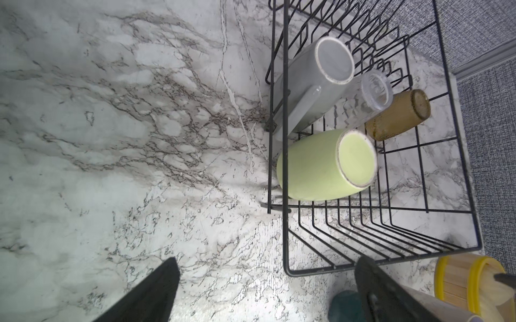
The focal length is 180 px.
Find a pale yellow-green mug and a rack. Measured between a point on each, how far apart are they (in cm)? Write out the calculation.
Pale yellow-green mug: pixel (332, 159), depth: about 17.5 cm
Rack: pixel (332, 230), depth: about 31.1 cm
Offset across the image: about 12.3 cm
Depth offset = 31.1 - 17.5 = 13.6 cm
Distance = sqrt(offset across the image^2 + depth offset^2) = sqrt(12.3^2 + 13.6^2) = 18.3 cm
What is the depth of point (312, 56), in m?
0.179
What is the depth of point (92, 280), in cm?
18.4
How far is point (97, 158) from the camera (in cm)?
20.1
